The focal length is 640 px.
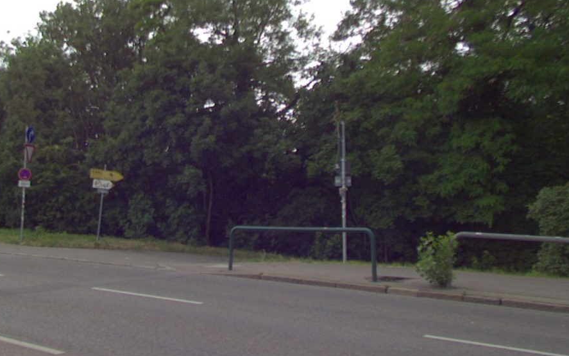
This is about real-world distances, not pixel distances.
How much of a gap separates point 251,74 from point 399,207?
7446mm

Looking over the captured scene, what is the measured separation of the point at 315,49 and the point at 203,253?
9965mm

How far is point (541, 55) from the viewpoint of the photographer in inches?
841

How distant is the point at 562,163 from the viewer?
25161 mm

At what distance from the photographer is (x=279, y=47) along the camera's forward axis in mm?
25998

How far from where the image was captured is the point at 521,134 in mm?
23903

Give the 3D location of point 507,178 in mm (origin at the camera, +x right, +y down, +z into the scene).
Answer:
(7614, 2, 24484)

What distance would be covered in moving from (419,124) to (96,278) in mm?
14511

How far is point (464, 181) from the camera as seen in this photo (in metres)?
22.2

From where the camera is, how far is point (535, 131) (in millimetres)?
25033

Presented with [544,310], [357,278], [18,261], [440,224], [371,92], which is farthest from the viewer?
[440,224]

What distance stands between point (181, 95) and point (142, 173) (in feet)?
12.3

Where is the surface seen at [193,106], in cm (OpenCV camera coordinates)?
(-333, -253, 2316)

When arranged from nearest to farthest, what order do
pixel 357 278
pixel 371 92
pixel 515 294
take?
pixel 515 294 → pixel 357 278 → pixel 371 92

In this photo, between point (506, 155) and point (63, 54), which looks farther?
point (63, 54)

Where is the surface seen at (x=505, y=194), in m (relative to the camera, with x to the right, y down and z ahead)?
(7.41, 0.52, 23.97)

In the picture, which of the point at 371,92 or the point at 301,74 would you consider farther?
the point at 301,74

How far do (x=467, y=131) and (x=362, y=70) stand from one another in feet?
15.5

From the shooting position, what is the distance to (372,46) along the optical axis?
1142 inches

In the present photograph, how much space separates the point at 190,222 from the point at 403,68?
10.1 metres

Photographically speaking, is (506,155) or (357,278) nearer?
(357,278)

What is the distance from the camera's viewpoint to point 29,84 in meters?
27.1

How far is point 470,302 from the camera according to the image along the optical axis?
1011 centimetres
